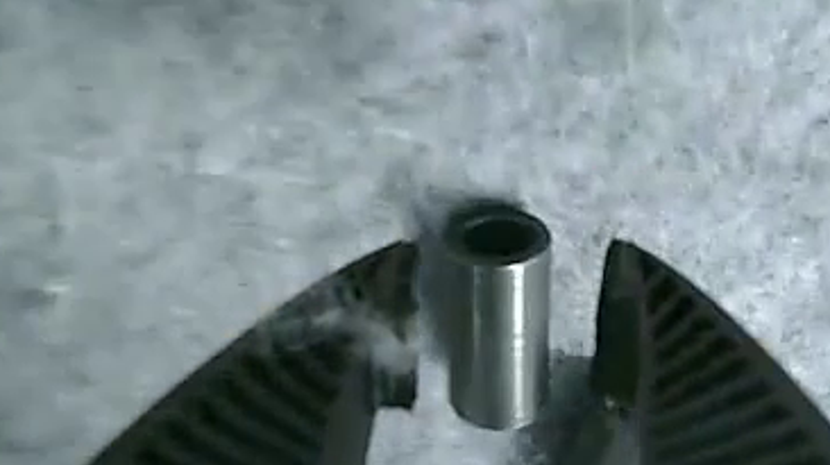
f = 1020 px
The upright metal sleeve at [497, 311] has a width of 1.7 centimetres.
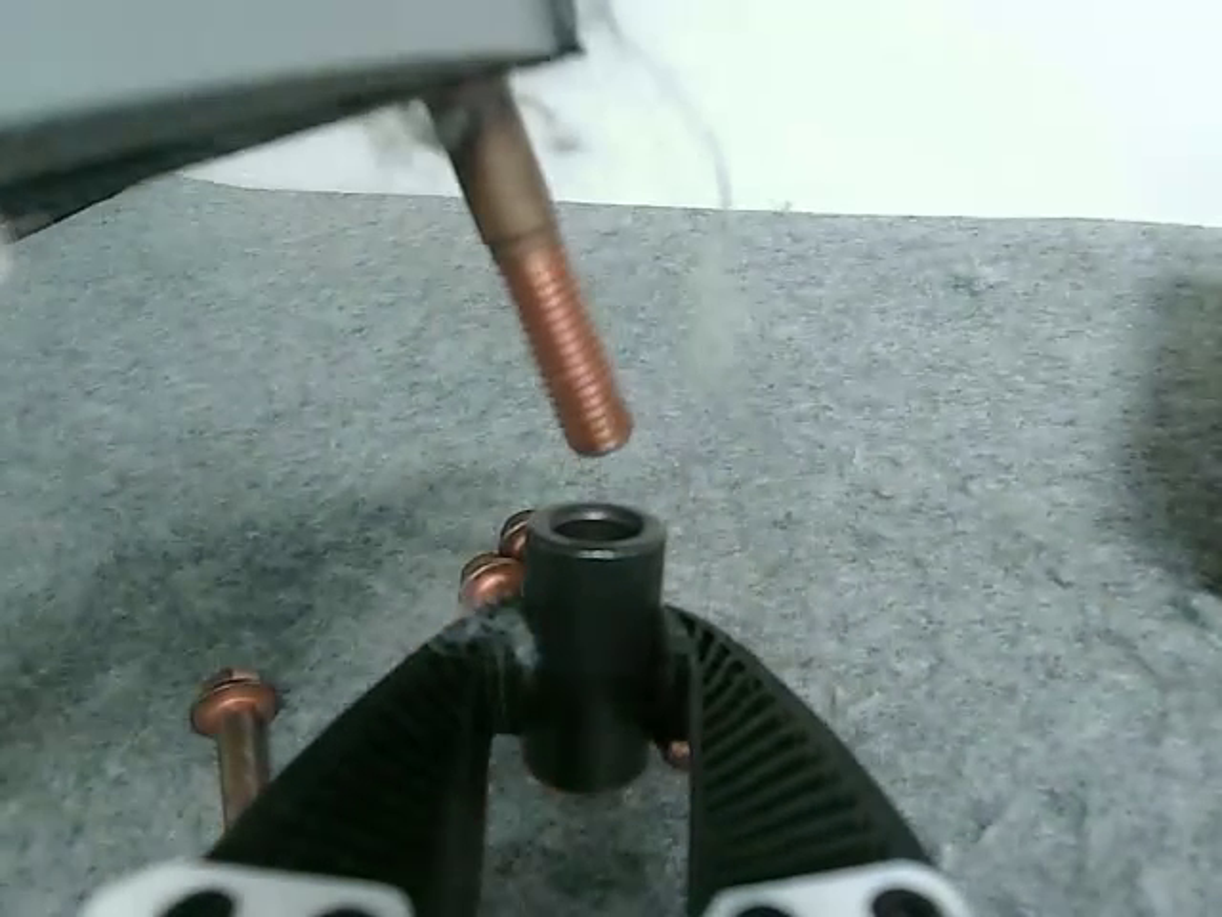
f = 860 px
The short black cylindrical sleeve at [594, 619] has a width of 1.7 centimetres.
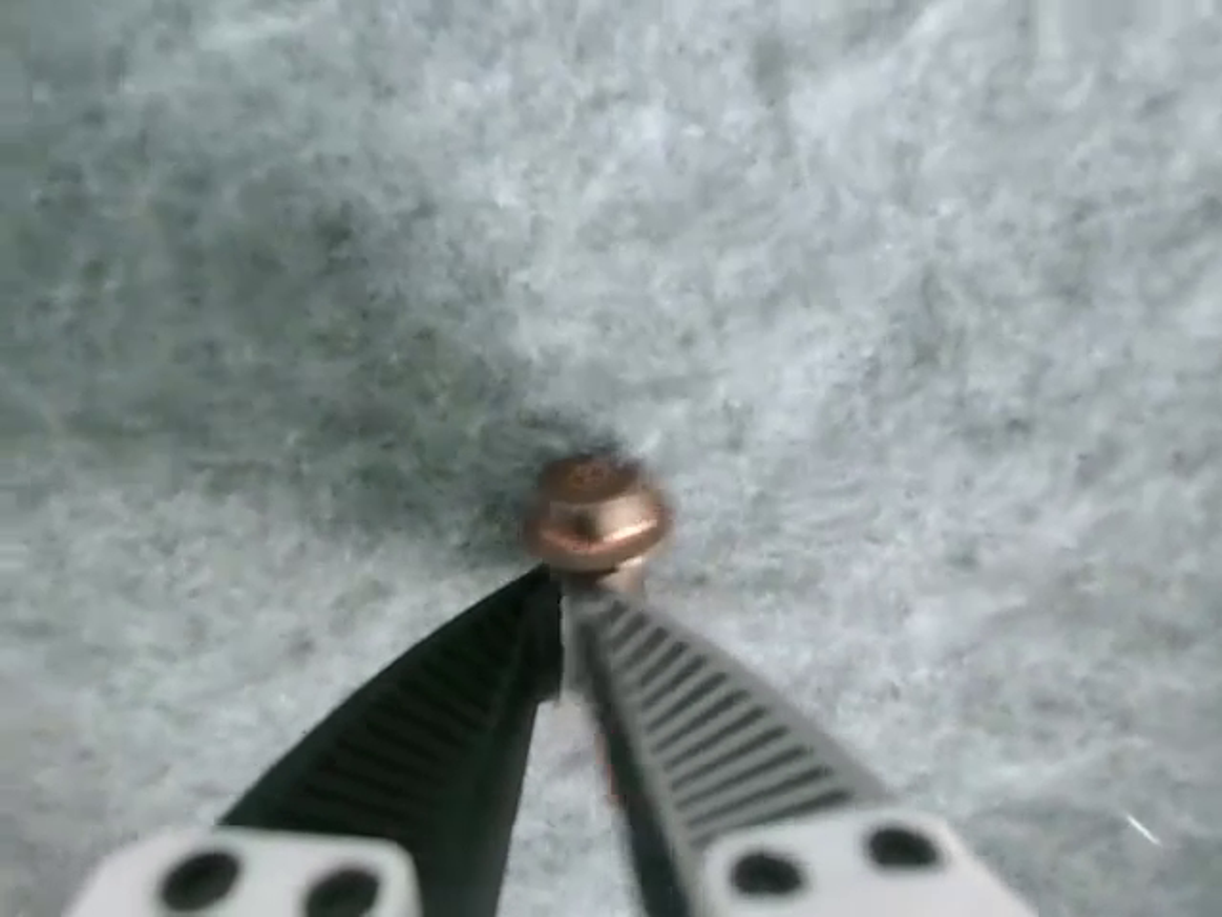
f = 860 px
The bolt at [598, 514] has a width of 1.9 centimetres.
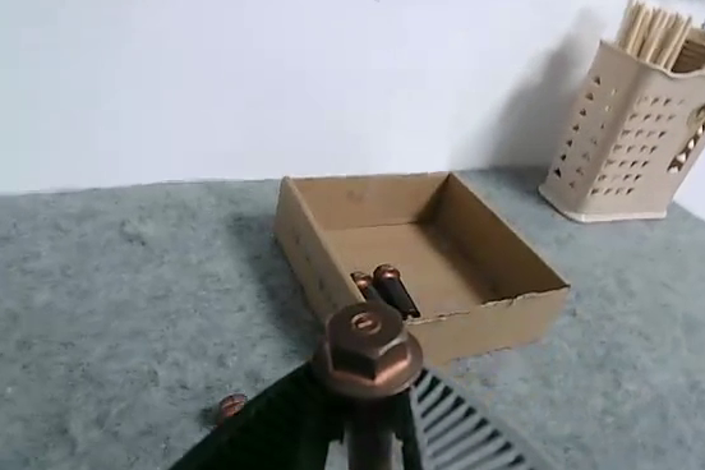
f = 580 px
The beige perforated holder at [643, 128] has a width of 14.9 centimetres.
